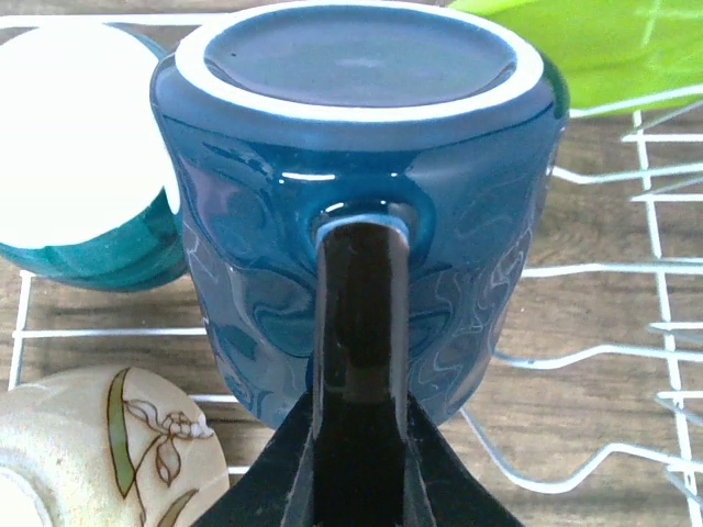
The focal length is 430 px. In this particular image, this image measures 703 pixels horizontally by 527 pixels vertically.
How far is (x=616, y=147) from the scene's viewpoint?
0.774 ft

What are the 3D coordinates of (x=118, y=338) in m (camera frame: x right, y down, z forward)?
(-0.117, 0.038, 0.215)

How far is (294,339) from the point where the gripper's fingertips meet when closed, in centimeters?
2.2

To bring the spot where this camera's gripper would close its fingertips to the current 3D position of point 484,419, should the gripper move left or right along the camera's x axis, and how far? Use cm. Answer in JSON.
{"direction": "right", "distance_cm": 6.4}

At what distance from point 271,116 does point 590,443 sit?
0.214 m

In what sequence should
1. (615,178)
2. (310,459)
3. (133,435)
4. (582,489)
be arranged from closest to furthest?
(310,459) → (133,435) → (582,489) → (615,178)

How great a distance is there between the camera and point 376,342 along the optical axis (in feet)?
0.215

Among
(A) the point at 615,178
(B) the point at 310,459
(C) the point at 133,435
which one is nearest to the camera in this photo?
(B) the point at 310,459

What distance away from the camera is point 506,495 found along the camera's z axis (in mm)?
200

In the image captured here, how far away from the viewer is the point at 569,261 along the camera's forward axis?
0.732 ft

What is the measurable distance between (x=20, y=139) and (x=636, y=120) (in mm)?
293

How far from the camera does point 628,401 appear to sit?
209mm

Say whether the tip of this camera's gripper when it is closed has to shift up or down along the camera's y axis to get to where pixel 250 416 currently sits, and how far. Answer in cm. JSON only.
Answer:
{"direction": "down", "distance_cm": 4.0}

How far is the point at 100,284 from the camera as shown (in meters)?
0.171

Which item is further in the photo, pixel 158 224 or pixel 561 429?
pixel 561 429

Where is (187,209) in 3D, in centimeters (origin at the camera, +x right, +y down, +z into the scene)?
(-3.4, -1.1, 9.0)

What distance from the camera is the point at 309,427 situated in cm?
7.3

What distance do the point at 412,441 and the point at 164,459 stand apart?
119 mm

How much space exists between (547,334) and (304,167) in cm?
18.3

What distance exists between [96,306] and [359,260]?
201 mm

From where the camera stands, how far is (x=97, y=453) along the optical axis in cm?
13.7

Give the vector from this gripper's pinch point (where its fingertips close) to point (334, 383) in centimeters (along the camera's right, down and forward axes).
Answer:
(-0.4, -1.6, -3.0)

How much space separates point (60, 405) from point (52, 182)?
3.07 inches

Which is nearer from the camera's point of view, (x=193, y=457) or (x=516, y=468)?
(x=193, y=457)

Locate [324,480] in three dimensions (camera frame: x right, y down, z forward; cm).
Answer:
(-0.4, 3.4, 6.7)

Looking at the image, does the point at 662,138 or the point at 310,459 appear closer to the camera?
the point at 310,459

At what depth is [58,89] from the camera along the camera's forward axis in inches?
5.89
